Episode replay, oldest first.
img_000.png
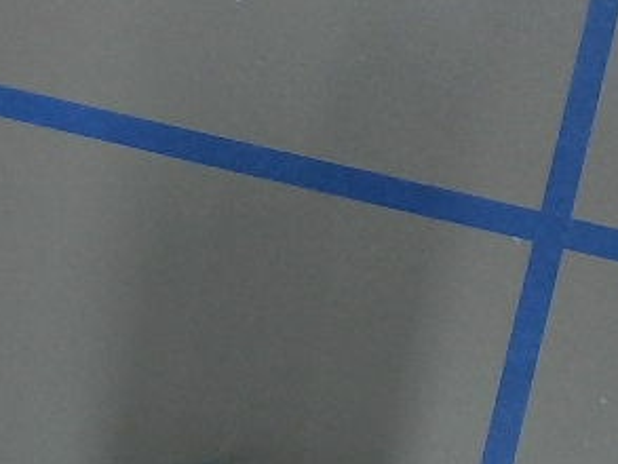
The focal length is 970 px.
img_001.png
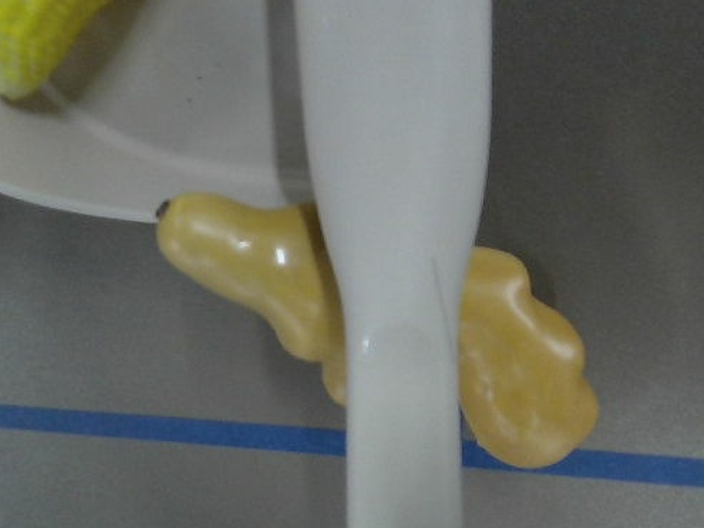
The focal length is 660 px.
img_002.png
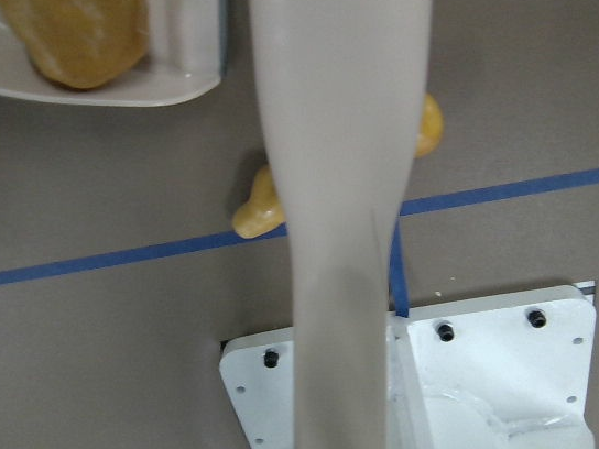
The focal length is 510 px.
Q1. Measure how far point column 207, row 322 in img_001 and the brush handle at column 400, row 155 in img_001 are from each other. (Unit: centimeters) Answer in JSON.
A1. {"value_cm": 13.4}

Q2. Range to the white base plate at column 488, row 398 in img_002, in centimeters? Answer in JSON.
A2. {"value_cm": 38.3}

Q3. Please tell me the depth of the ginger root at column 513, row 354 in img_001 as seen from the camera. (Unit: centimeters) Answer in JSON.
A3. {"value_cm": 18.3}

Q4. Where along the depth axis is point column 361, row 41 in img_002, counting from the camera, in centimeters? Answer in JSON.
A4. {"value_cm": 11.9}

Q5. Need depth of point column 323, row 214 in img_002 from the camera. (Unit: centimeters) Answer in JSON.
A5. {"value_cm": 12.4}

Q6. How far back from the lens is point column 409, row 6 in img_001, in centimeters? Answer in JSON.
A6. {"value_cm": 11.3}

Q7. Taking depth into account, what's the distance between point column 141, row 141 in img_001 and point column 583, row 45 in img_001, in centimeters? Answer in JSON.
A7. {"value_cm": 13.9}

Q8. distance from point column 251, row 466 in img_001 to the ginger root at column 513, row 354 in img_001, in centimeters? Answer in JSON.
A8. {"value_cm": 11.1}

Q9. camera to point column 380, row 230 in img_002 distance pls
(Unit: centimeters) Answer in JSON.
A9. {"value_cm": 12.7}

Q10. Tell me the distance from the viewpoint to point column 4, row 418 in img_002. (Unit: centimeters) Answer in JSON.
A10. {"value_cm": 41.0}

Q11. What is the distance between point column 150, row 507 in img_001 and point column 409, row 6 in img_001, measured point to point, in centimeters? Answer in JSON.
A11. {"value_cm": 21.4}

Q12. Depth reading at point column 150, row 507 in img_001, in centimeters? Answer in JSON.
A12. {"value_cm": 25.1}

